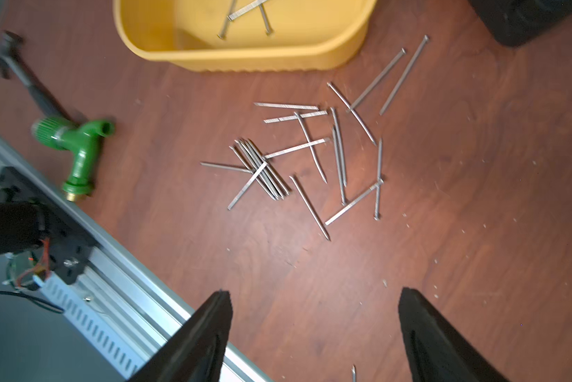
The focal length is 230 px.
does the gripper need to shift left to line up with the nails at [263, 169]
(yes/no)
Yes
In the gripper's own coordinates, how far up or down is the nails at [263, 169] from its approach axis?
2.4 centimeters down
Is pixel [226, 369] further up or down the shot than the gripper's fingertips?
Down
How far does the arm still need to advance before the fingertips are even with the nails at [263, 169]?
16.5 centimeters
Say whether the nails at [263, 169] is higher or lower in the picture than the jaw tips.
Higher
